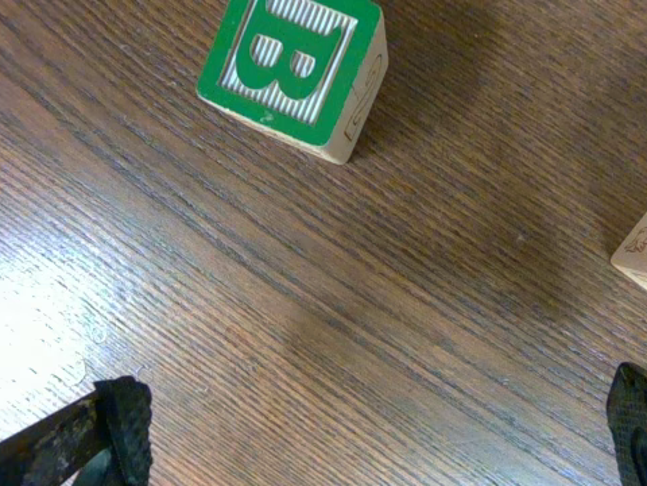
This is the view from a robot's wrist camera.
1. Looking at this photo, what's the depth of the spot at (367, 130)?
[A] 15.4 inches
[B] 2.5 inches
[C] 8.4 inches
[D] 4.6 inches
D
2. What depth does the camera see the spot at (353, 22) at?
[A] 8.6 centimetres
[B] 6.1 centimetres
A
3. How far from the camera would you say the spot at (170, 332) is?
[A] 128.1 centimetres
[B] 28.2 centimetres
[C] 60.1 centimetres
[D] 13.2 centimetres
D
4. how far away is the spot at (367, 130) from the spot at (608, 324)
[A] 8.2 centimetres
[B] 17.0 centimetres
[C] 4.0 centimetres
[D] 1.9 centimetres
A
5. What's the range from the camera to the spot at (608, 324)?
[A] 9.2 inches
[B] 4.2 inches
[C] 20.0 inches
B
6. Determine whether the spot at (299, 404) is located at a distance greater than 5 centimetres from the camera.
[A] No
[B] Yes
B
